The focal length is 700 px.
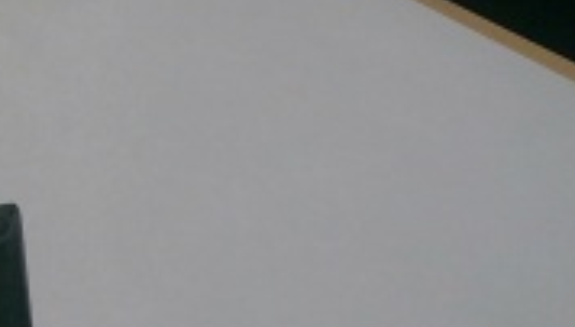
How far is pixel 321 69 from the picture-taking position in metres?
0.366

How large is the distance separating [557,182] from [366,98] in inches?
3.84

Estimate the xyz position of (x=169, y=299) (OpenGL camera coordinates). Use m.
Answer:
(-0.036, -0.041, -0.206)

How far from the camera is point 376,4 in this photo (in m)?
0.470

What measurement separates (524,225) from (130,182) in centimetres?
16.3

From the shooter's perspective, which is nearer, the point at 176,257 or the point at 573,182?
the point at 176,257

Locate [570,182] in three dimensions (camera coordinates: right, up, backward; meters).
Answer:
(0.132, -0.010, -0.337)

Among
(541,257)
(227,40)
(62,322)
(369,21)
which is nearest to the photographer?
(62,322)

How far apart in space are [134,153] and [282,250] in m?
0.069

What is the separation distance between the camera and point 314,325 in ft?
0.703

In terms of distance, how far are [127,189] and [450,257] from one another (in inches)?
4.76

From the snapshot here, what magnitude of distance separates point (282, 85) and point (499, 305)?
0.148 meters

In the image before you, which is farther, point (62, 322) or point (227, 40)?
point (227, 40)

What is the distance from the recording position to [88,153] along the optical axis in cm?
25.4

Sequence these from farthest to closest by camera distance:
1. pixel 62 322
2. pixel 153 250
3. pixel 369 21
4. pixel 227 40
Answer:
pixel 369 21
pixel 227 40
pixel 153 250
pixel 62 322

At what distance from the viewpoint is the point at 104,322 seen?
7.57 inches

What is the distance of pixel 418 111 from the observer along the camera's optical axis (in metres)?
0.357

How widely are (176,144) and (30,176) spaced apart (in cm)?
6.0

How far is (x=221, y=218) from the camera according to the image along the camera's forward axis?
24.5 cm

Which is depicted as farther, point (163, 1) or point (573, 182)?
point (163, 1)

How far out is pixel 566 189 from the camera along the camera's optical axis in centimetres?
33.0

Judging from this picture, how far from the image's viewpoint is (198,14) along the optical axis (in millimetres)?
381

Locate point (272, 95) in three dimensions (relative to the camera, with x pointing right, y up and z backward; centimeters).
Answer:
(-0.7, 3.1, -32.9)
